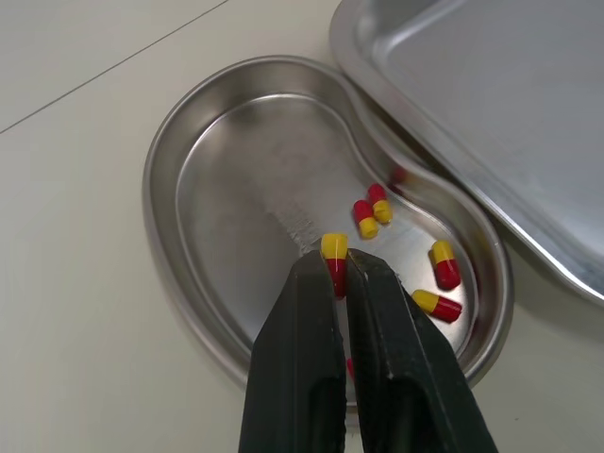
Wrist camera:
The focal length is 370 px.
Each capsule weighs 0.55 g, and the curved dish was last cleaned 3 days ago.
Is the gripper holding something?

Yes, it is holding a red and yellow capsule.

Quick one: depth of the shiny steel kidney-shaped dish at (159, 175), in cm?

18.5

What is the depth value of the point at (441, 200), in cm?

15.2

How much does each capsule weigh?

0.55 g

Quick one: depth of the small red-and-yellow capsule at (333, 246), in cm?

10.9

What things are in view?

A dark gripper, red and yellow capsules, a metal kidney-shaped dish, part of another metal tray and a pale surface.

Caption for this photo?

Gripper holding a capsule over a kidney dish

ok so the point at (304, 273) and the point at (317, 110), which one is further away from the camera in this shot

point at (317, 110)

